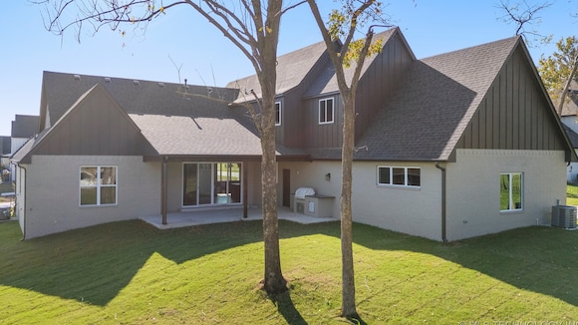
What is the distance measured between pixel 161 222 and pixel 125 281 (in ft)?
17.6

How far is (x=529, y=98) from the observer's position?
14.2 m

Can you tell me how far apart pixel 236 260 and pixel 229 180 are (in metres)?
9.01

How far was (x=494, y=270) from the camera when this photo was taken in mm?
9214

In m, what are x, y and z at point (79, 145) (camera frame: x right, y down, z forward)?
(-7.81, -0.65, 14.57)

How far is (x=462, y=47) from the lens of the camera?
15749 mm

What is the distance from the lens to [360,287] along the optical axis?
8147 mm

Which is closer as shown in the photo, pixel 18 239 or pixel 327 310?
pixel 327 310

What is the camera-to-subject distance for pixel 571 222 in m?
14.2

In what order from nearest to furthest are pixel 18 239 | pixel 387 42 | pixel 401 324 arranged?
pixel 401 324 → pixel 18 239 → pixel 387 42

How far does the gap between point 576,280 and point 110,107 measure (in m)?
15.7

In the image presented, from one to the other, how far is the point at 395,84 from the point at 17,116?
42.0 meters

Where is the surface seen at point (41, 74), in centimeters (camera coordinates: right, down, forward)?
(-1195, -426, 1884)

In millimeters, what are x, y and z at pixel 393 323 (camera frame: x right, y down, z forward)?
(1812, 2798, 6812)

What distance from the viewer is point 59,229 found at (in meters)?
14.2

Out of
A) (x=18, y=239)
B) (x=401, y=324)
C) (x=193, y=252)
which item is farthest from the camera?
(x=18, y=239)

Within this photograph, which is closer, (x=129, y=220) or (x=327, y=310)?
(x=327, y=310)

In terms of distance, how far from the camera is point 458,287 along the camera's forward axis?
8.16m

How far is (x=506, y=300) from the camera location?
7643 mm

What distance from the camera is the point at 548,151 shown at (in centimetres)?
1503

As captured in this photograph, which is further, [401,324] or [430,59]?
[430,59]

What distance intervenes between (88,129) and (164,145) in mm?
2913

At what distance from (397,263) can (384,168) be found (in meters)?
4.93
